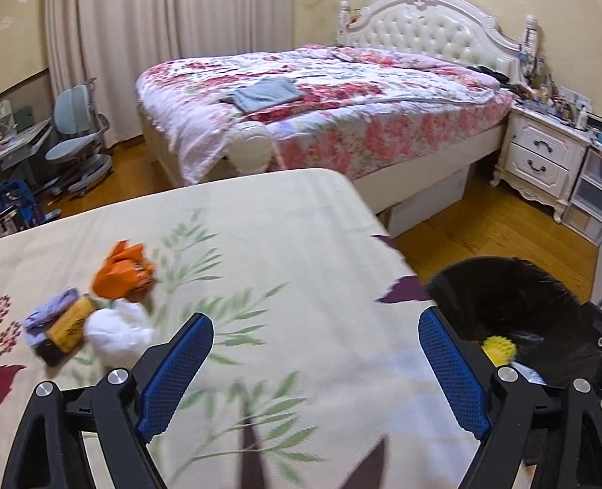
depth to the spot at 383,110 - 74 centimetres
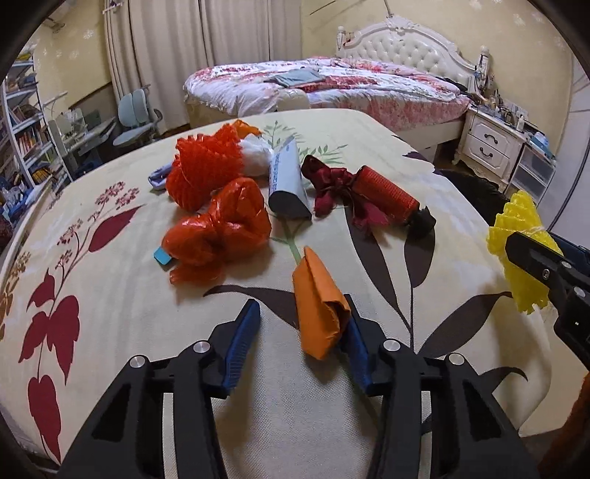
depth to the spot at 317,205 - 17 centimetres
